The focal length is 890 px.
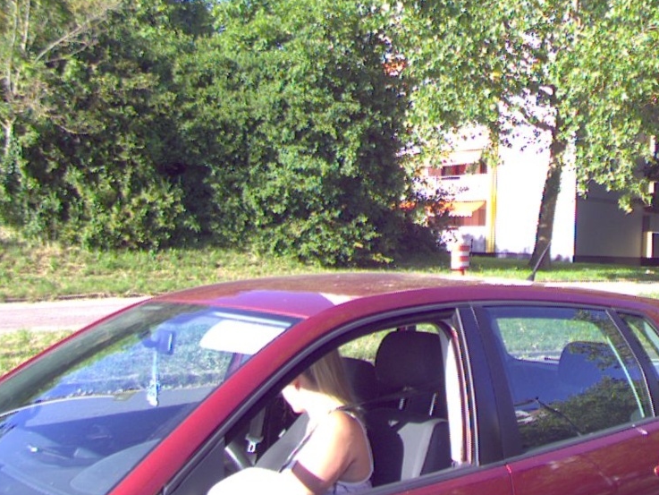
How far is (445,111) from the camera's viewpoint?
2143 centimetres

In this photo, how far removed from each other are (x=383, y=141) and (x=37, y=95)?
868cm

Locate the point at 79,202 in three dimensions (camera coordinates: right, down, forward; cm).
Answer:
(-564, -97, 2045)

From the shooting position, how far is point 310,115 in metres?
22.6

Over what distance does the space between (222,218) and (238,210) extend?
45 centimetres

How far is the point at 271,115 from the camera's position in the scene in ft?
74.1

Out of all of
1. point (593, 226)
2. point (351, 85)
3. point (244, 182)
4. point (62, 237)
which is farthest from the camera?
point (593, 226)

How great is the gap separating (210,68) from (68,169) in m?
4.98

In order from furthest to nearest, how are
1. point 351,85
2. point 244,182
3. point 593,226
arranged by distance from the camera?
1. point 593,226
2. point 351,85
3. point 244,182

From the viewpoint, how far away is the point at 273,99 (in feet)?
73.3

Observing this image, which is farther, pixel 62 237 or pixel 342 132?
pixel 342 132

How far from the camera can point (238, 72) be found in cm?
2341

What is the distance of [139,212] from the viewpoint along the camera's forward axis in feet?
67.0

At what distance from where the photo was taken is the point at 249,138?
901 inches

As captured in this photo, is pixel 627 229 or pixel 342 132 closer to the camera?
pixel 342 132

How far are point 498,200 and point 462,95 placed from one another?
2720 cm

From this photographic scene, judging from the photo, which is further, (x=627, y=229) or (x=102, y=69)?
(x=627, y=229)

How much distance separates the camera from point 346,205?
23452 millimetres

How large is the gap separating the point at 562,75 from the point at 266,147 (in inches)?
313

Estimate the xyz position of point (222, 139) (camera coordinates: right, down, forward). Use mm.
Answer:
(-2655, -2592, 22367)

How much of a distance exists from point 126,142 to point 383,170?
713 cm

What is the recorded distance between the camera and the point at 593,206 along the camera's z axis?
45.2 metres

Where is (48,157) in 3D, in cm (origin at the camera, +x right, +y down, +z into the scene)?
(-629, -195, 2041)
